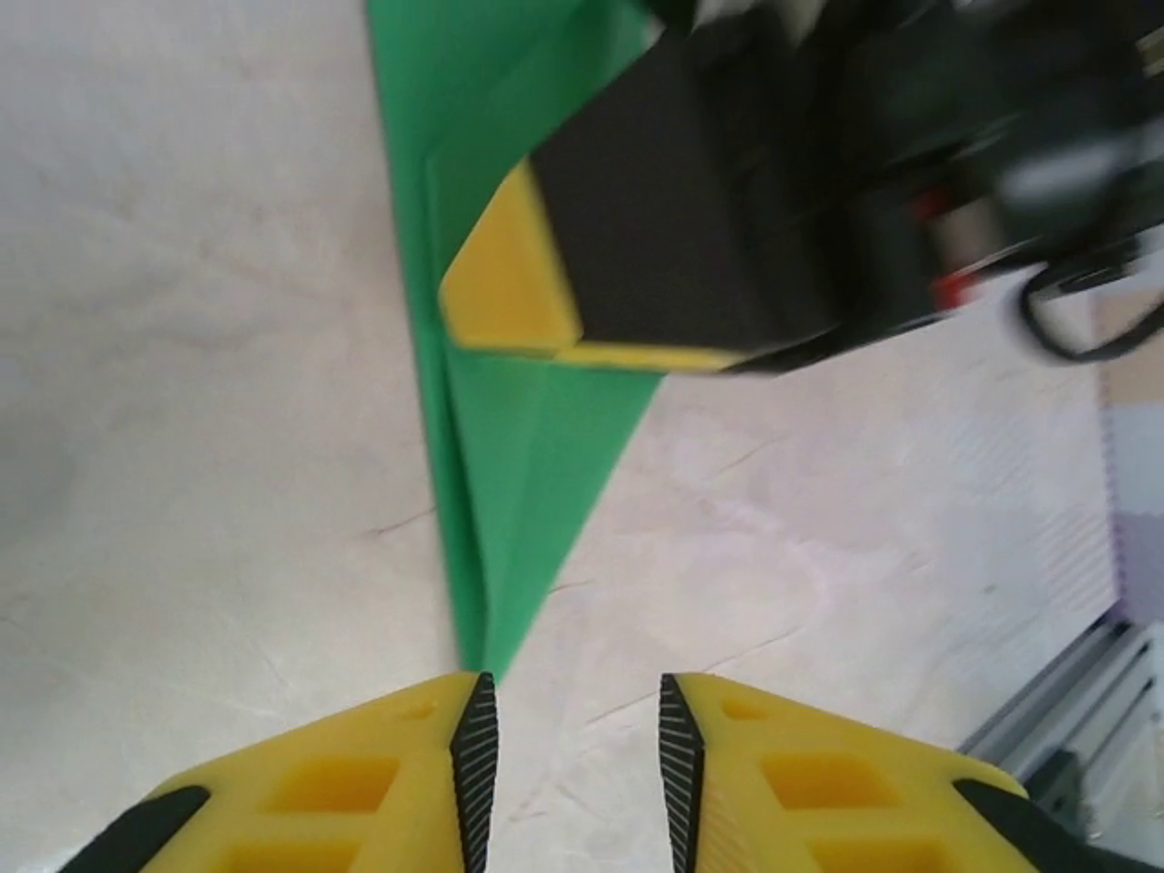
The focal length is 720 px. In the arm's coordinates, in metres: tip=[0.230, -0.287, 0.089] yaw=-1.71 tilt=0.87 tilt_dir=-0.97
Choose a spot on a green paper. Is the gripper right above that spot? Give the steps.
Green paper: pixel (479, 77)
Spot straight below the gripper: (335, 631)
Gap right in the image ~ 0.033 m
Gap up in the image ~ 0.134 m
Image right, in the arm's axes = (cos(yaw), sin(yaw)) = (cos(-1.71), sin(-1.71)) = (-0.139, -0.990)
Image up, in the arm's axes = (-sin(yaw), cos(yaw)) = (0.990, -0.139)
Move = gap right * image right + gap up * image up = 0.033 * (-0.139, -0.990) + 0.134 * (0.990, -0.139) = (0.128, -0.051) m
Goal = tip + move = (0.230, -0.287) + (0.128, -0.051) = (0.358, -0.338) m
Distance to move = sqrt(0.128**2 + (-0.051)**2) = 0.138 m
Lined up (within 0.02 m)? 0.138 >= 0.02, so no
